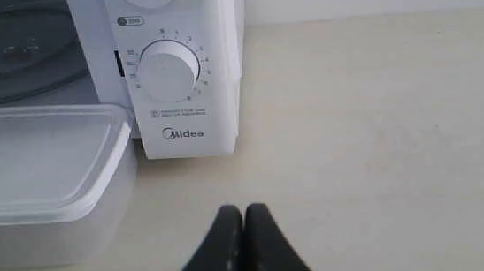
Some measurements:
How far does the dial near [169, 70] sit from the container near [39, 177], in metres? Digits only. 0.12
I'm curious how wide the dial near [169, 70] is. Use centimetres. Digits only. 4
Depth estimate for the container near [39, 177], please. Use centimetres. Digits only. 31
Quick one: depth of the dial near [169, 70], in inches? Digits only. 13
